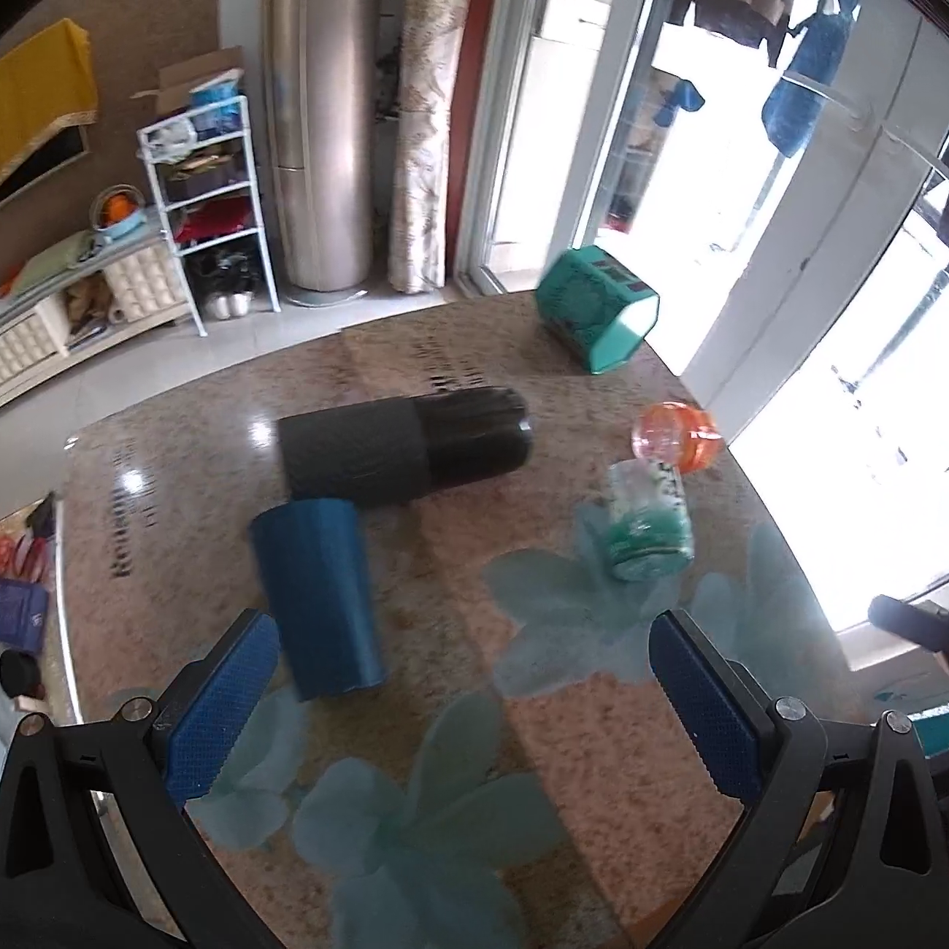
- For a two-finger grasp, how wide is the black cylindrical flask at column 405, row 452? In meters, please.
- 0.071 m
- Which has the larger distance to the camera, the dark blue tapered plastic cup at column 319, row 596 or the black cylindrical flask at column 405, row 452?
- The black cylindrical flask
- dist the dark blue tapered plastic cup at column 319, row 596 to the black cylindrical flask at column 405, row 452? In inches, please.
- 4.2 in
